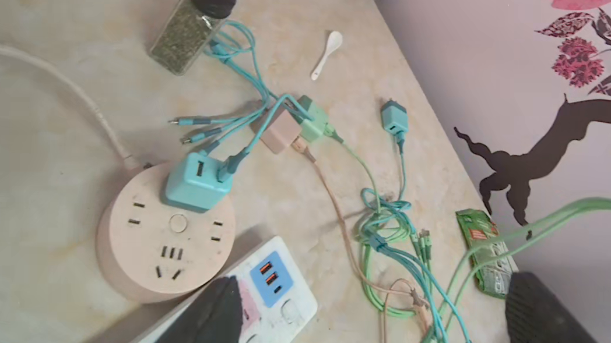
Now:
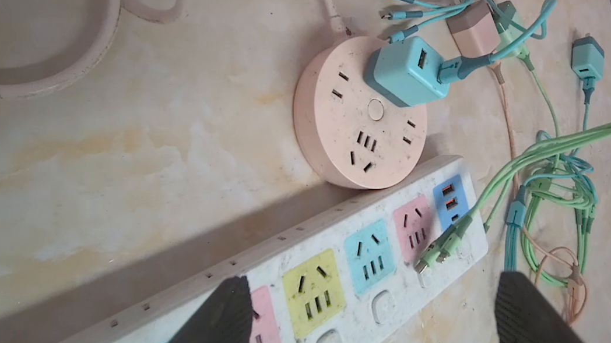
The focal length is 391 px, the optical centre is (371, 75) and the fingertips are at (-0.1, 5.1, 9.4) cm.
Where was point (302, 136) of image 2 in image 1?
[109, 270]
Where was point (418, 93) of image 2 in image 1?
[207, 196]
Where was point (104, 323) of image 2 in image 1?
out of view
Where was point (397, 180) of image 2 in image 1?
[211, 275]
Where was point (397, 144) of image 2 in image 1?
[205, 245]
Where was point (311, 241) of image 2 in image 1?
out of view
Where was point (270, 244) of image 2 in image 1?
out of view
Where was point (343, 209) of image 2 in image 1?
[157, 322]
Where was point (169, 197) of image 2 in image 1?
out of view
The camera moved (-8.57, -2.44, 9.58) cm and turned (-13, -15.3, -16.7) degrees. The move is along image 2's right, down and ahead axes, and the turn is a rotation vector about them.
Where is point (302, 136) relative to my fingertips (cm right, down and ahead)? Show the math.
Same point in image 1: (109, 270)
Lens distortion: small
Corrected for the turn = (109, 270) rotated by (13, 15.3, 16.7) degrees = (225, 99)
Disparity in x = 225 - 302 = -77 px
Pixels from centre = 225 - 371 = -146 px
Depth = (focal length * move right - pixels from centre * move ahead) / disparity = (391 * (-8.57) - (-146) * 9.58) / (-77) = (-3350.87 - (-1398.68)) / (-77) = -1952.19 / (-77) = 25.4 cm
Right of the camera: about -4.5 cm
Down from the camera: about 3.7 cm
From the fingertips = (right, down, depth) - fingertips = (-4.5, 3.7, 25.4) - (-0.1, 5.1, 9.4) = (-4.4, -1.4, 16.0) cm
If I closed now, would that point be between the fingertips? no
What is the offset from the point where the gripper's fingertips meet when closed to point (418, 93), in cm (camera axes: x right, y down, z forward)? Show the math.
Same point in image 1: (207, 196)
Lens distortion: small
Corrected for the turn = (207, 196) rotated by (13, 15.3, 16.7) degrees = (310, 67)
Disparity in x = 310 - 418 = -108 px
Pixels from centre = 310 - 371 = -61 px
Depth = (focal length * move right - pixels from centre * move ahead) / disparity = (391 * (-8.57) - (-61) * 9.58) / (-108) = (-3350.87 - (-584.38)) / (-108) = -2766.49 / (-108) = 25.6 cm
Right of the camera = (x - centre x) * depth / focal length = (418 - 371) * 25.6 / 391 = 3.1 cm
Down from the camera = (y - centre y) * depth / focal length = (93 - 75) * 25.6 / 391 = 1.2 cm
From the fingertips = (right, down, depth) - fingertips = (3.1, 1.2, 25.6) - (-0.1, 5.1, 9.4) = (3.2, -3.9, 16.2) cm
If I closed now, would that point be between the fingertips? no
